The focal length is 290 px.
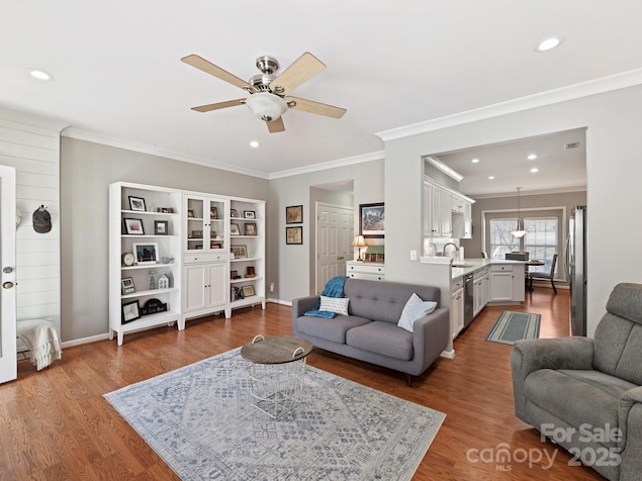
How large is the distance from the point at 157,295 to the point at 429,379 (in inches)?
156

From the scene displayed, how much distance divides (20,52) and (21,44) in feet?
0.40

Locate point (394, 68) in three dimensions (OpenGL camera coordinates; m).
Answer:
(0.59, 1.37, -2.34)

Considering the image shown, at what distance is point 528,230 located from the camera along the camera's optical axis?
27.6 ft

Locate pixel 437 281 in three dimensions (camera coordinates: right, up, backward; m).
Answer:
(1.36, -0.48, -3.43)

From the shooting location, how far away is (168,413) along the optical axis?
2.32 meters

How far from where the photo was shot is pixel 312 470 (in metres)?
1.76

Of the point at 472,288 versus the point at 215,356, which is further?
the point at 472,288

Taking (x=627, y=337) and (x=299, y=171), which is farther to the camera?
(x=299, y=171)

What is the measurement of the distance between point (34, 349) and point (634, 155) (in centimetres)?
588

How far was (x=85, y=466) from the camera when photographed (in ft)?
5.96

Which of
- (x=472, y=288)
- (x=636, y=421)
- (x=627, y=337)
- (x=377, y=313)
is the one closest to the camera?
(x=636, y=421)

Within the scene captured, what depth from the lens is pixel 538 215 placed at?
8.15 metres

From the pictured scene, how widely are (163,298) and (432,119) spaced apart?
4521 millimetres

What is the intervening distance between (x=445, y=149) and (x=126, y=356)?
4411mm

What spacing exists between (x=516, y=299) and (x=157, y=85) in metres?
6.88

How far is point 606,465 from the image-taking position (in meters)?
1.61

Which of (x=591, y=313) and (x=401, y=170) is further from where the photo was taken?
(x=401, y=170)

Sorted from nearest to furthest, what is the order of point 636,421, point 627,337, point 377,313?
point 636,421 < point 627,337 < point 377,313

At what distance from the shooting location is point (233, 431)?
211 centimetres

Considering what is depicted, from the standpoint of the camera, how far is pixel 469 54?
2155 mm

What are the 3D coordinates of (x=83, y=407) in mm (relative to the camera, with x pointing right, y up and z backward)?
(-1948, -1372, -2417)

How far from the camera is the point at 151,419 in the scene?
2241mm
